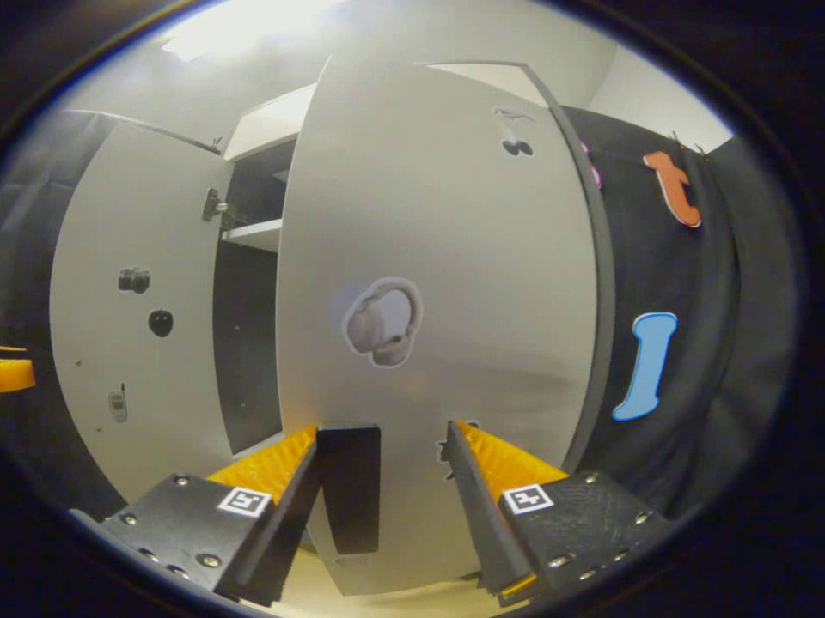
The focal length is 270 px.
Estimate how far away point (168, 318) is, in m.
0.276
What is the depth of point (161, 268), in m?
0.258
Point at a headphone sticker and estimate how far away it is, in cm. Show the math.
Pixel: (375, 337)
Edges: (348, 309), (416, 332)
Size in the image = sqrt((416 - 348)^2 + (332 - 309)^2) = 72 px
Actual size: about 4.1 cm
Depth = focal length * actual size / size in the image = 270 * 4.1 / 72 = 15.4 cm
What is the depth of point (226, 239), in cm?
37.9
